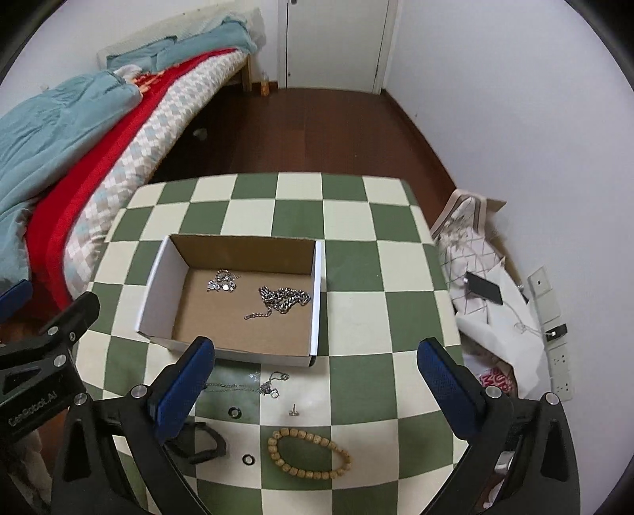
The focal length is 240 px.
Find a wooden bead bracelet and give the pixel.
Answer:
(309,456)

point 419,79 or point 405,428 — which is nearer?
point 405,428

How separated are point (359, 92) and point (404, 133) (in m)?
0.823

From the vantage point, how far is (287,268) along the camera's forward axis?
30.1cm

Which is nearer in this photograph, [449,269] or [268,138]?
[449,269]

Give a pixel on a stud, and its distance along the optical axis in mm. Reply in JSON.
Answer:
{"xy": [294, 411], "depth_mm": 230}

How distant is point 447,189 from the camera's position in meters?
1.094

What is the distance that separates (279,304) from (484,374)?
63.0cm

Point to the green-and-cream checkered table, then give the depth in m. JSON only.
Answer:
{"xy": [353, 273], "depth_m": 0.320}

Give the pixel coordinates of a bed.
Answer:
(79, 139)

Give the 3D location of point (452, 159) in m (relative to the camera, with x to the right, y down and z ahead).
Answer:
(0.707, -0.565, 1.024)

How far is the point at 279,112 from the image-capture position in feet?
4.781

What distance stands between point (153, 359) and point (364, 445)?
0.269 meters

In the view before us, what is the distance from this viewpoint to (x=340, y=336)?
10.87 inches

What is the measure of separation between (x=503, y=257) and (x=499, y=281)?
4.46 inches

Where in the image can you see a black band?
(198, 444)

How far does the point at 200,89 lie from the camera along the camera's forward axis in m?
0.733

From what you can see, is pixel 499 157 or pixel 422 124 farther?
pixel 422 124

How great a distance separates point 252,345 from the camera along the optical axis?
26.3cm

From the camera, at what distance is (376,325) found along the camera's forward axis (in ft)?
0.936

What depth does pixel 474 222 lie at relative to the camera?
0.686m

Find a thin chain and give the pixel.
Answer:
[266, 388]

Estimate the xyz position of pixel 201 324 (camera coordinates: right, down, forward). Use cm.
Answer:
(-13.8, 6.8, 27.0)
